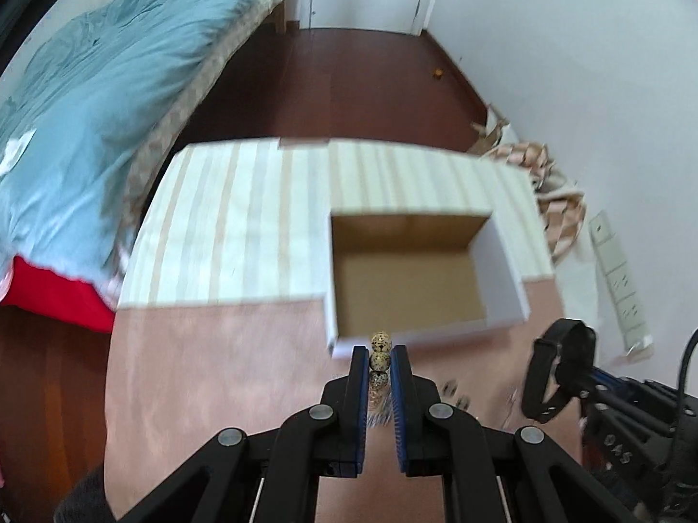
The object referred to as the cardboard box is roughly 20.1 cm long.
From where the picture was taken, the striped cloth @ (237, 222) is about 32.7 cm away.
From the viewpoint of this photo, the cardboard box is 33.0 cm away.
